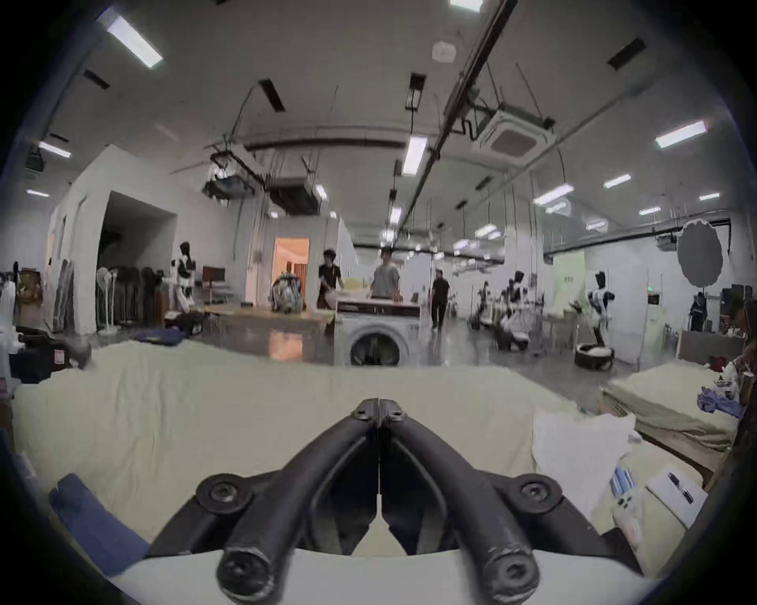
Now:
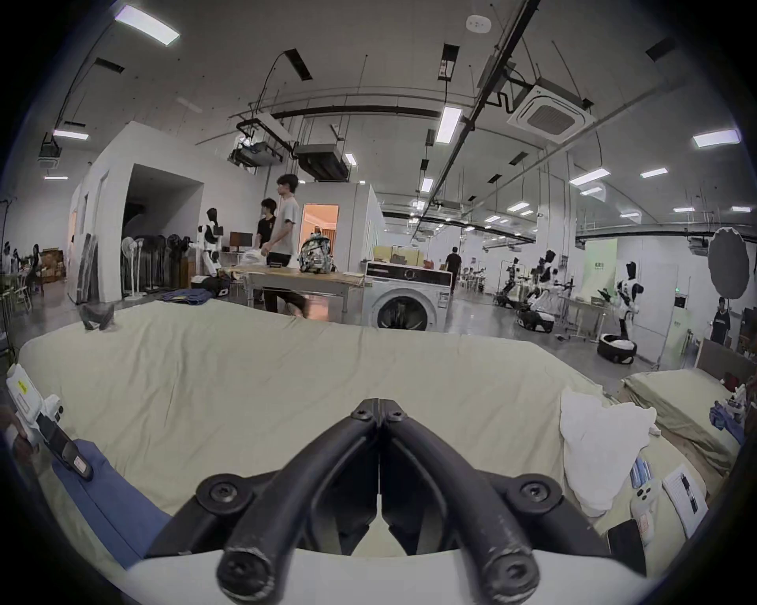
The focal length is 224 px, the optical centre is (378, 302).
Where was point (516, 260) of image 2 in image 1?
[486, 283]
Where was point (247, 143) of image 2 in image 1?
[221, 175]
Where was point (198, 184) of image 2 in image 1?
[171, 216]
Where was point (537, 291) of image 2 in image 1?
[509, 311]
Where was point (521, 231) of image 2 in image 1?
[490, 254]
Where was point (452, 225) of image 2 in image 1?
[422, 253]
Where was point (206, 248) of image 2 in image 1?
[179, 283]
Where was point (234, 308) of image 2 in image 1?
[208, 350]
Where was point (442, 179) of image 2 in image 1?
[411, 209]
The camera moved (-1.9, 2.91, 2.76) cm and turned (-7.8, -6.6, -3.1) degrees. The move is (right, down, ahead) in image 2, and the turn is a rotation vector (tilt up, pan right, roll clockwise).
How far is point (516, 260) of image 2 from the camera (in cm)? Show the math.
In image 1: (486, 283)
Lens distortion: too large to triangulate
Depth ≈ 574.2 cm
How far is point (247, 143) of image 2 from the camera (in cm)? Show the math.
In image 1: (221, 175)
Lens distortion: too large to triangulate
Depth ≈ 409.8 cm
